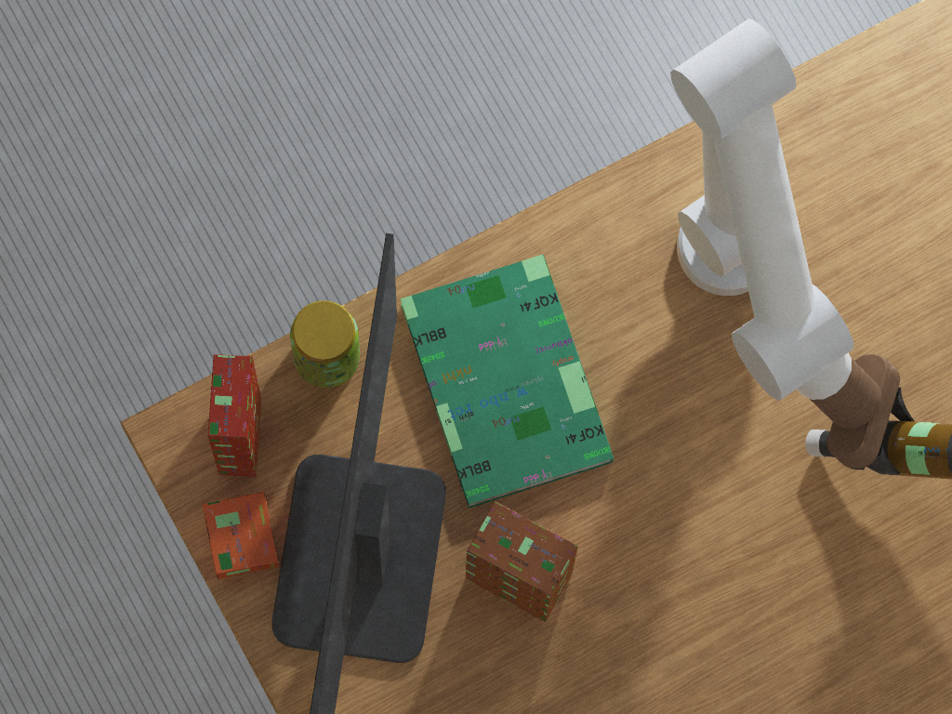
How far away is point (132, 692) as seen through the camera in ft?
14.466

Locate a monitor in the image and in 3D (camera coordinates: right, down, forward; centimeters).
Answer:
(369, 536), at (-11.0, 18.6, 344.8)

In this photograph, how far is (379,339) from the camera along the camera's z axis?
341.2cm

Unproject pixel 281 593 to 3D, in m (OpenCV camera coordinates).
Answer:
(-0.216, 0.262, 3.701)

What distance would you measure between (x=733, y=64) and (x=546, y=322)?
0.527m

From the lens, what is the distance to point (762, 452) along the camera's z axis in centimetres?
375.8

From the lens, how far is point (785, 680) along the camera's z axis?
3.694 m

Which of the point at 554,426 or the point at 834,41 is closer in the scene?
the point at 554,426

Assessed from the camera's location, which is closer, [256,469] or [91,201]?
[256,469]

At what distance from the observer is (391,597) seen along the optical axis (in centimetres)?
370.1

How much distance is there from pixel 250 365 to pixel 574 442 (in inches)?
15.58

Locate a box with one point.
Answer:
(520, 561)

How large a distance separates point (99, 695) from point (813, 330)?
1.362 metres

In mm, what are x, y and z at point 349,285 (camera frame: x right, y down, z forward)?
(-173, -97, 4552)

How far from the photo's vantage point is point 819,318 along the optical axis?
3454mm

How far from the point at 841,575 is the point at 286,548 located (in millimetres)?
620

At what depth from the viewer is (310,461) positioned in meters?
3.738

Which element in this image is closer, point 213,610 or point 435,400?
point 435,400

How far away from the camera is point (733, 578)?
3721 mm
